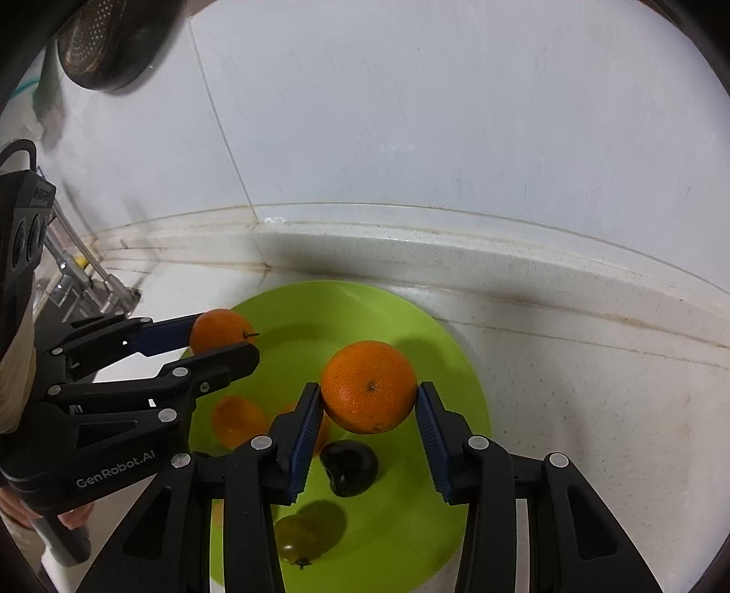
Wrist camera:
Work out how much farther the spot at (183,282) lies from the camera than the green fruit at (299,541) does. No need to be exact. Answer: ~175 millimeters
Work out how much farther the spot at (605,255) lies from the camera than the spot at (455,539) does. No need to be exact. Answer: ~52 millimeters
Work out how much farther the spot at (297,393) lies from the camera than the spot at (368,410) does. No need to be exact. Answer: ~67 millimeters
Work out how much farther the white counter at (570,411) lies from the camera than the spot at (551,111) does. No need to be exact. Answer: ~43 millimeters
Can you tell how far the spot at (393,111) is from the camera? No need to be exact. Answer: ~130 millimeters
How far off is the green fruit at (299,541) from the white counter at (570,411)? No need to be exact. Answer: ~175 millimeters
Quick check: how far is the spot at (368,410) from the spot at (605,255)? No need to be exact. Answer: ~195 millimeters
